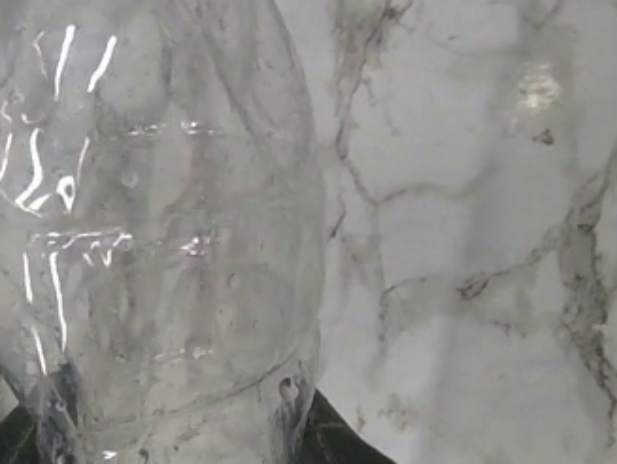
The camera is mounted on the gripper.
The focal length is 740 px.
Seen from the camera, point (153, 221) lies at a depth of 83 millimeters.
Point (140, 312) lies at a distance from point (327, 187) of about 276 millimeters.
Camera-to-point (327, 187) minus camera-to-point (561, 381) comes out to 58 millimeters.
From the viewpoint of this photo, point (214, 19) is 89 millimeters away.
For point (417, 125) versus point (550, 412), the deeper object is point (417, 125).
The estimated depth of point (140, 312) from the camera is 84 millimeters.
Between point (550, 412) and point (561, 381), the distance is 13 millimeters.
